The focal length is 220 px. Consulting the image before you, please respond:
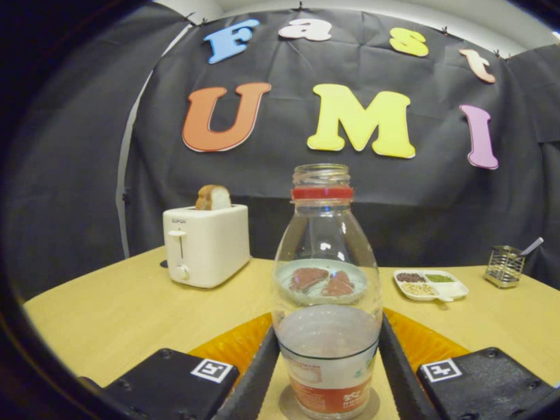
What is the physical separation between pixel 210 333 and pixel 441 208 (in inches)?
27.81

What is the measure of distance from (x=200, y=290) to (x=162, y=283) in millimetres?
89

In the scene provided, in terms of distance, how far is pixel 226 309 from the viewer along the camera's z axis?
0.309 metres

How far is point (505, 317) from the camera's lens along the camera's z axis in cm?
19.1

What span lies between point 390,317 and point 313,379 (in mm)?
65

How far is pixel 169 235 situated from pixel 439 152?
2.554 ft

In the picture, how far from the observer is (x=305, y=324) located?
9.1cm

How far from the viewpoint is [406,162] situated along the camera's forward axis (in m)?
0.586

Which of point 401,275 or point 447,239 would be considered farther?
point 447,239

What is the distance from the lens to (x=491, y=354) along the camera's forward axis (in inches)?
1.58

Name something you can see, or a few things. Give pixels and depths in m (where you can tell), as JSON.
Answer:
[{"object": "coaster", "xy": [294, 414]}, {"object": "bottle", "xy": [327, 294], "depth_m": 0.090}]

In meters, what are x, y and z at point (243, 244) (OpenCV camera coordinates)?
(-0.087, 0.091, 0.523)

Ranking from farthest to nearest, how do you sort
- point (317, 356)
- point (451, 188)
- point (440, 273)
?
point (451, 188)
point (440, 273)
point (317, 356)

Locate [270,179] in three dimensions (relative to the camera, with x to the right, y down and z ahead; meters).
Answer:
(-0.029, -0.101, 0.647)

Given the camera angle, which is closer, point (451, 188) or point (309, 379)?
point (309, 379)

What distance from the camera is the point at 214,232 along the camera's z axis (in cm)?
39.9

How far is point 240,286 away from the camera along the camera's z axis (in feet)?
1.305

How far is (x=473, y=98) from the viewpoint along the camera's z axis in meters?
0.537
